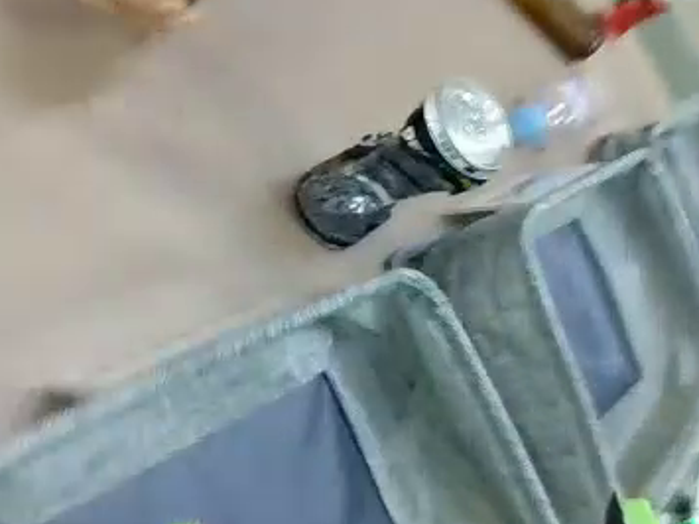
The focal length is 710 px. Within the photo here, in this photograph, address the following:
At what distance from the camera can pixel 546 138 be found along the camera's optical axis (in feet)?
2.28

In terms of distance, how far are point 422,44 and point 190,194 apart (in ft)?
1.03

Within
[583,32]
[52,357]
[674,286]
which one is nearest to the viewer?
[52,357]

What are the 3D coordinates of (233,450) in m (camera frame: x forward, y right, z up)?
(0.356, -0.059, -0.097)

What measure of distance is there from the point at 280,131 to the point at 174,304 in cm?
15.6

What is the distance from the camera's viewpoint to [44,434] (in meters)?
0.22

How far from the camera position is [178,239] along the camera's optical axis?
15.33 inches

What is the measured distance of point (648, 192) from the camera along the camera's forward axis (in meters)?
0.61

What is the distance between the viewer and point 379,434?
1.334ft

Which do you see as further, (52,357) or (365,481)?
(365,481)

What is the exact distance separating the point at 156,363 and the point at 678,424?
0.41m

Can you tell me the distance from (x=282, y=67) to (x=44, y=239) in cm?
23.0

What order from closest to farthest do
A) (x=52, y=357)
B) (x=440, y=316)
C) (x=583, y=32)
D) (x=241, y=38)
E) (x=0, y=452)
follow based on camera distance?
(x=0, y=452) → (x=52, y=357) → (x=440, y=316) → (x=241, y=38) → (x=583, y=32)

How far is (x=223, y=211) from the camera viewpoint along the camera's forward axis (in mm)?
417

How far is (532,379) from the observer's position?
40.1cm

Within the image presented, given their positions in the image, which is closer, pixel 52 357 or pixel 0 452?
pixel 0 452

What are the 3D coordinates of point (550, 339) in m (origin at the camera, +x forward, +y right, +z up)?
(0.392, 0.114, -0.042)

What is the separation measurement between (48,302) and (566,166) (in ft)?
1.80

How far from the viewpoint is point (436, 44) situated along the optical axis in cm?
64.3

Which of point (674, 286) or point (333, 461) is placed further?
point (674, 286)

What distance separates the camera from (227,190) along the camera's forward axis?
0.42m

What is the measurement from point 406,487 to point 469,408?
2.57 inches

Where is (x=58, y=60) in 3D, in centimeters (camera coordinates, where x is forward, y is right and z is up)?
(38.1, -16.6, 12.1)
